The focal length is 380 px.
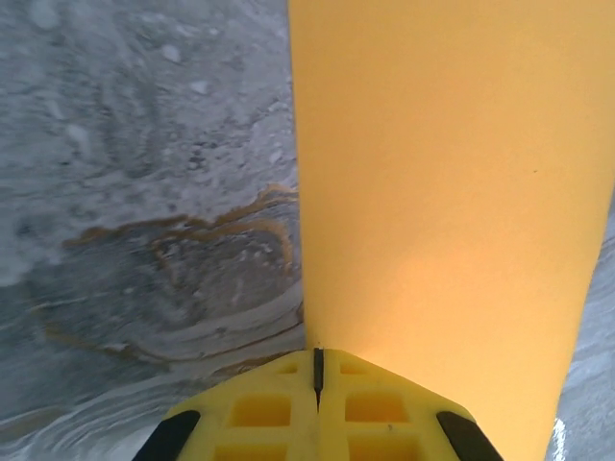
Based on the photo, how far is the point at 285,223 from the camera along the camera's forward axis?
83 millimetres

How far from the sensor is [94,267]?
0.234 feet

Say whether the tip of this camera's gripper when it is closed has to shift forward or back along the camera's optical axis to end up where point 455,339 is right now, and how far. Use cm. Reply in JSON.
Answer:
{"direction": "forward", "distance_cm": 2.0}

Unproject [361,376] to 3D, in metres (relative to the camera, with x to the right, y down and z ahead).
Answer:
(0.010, 0.029, 0.076)

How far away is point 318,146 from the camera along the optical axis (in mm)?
79

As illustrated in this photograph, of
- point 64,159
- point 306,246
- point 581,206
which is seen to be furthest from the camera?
point 581,206

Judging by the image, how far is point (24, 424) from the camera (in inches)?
3.02

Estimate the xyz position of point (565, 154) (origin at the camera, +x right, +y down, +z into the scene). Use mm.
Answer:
(71, -22, 105)

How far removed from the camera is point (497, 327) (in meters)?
0.119

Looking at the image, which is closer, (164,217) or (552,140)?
(164,217)

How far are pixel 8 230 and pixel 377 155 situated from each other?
0.072 m

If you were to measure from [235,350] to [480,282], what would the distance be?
7.1cm

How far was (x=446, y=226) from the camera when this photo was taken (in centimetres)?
9.7

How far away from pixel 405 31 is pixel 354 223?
4.2 centimetres

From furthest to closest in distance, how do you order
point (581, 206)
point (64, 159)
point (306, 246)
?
1. point (581, 206)
2. point (306, 246)
3. point (64, 159)

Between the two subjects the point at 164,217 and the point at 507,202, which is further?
the point at 507,202

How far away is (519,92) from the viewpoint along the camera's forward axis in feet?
0.301

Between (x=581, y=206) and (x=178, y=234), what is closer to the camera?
(x=178, y=234)

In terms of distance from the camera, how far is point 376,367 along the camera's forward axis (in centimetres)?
8.0

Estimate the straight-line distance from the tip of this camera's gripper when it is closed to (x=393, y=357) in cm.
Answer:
2.6

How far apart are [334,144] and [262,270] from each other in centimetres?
3.2

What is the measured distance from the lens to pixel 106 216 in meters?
0.069

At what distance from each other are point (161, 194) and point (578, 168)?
0.373ft

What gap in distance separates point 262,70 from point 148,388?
7.2cm

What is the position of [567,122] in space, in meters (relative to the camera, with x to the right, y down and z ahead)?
(0.069, -0.030, 0.101)

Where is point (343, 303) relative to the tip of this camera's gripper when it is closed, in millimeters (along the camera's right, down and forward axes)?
(6, -17, 1)

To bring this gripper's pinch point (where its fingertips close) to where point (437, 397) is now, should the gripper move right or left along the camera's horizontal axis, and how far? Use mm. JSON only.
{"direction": "right", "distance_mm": 21}
